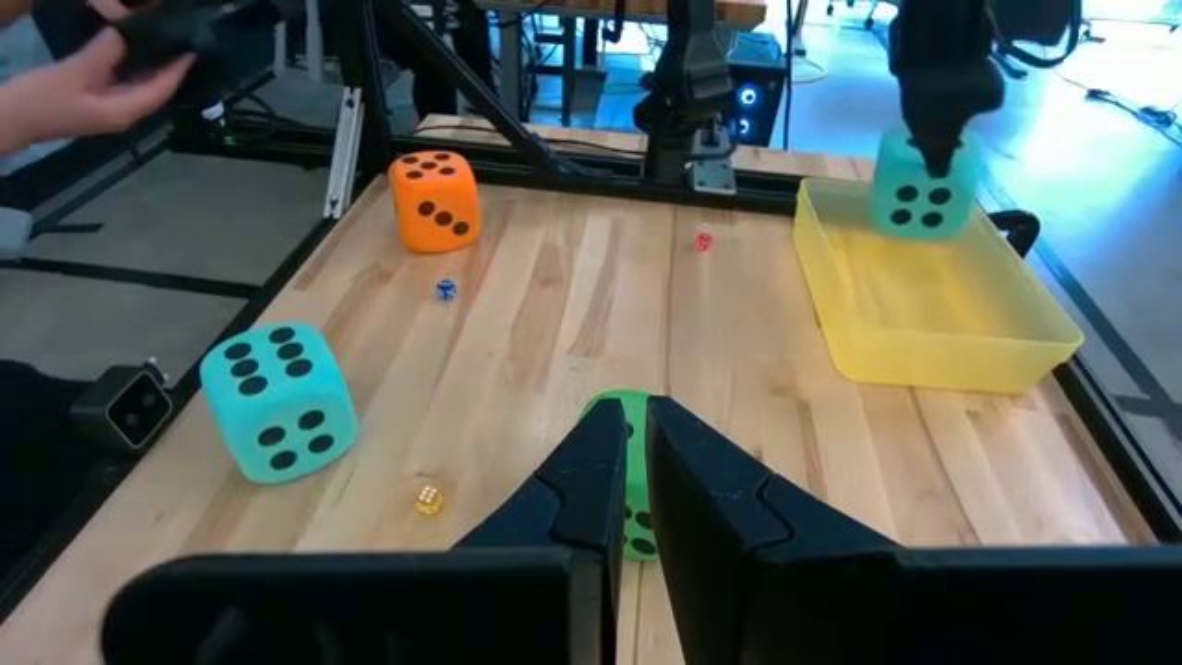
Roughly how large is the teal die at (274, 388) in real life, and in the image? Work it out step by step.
True size ≈ 10.4 cm
Edge pixels: (250, 332), (310, 471)
Apparent size = √((310 − 250)² + (471 − 332)²) = 151 px
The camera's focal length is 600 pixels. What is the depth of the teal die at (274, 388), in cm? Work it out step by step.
Distance = focal length × true size ÷ apparent size = 600 × 10.4 ÷ 151 = 41.3 cm
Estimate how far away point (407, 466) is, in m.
0.435
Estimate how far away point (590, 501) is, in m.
0.069
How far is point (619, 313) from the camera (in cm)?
57.6
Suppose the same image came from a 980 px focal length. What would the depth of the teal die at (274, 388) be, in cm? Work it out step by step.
Distance = focal length × true size ÷ apparent size = 980 × 10.4 ÷ 151 = 67.5 cm
